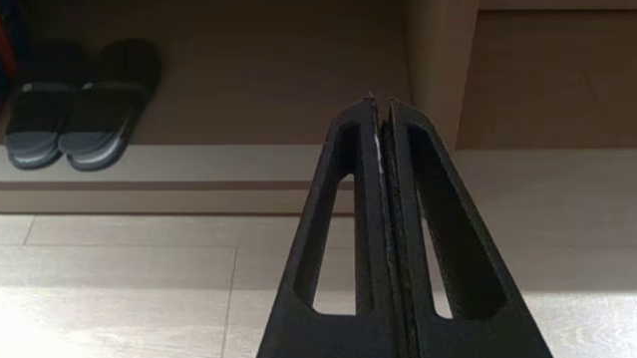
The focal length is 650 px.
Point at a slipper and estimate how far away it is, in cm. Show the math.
Position in the image: (115, 95)
Endpoints: (81, 89), (138, 118)
Apparent size = sqrt((138 - 81)**2 + (118 - 89)**2) = 64 px
Physical size ~ 10.2 cm
Distance from the camera = focal length * physical size / apparent size = 650 * 10.2 / 64 = 103.6 cm
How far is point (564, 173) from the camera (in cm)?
100.5
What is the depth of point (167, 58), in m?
1.11
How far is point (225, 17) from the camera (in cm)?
119.1
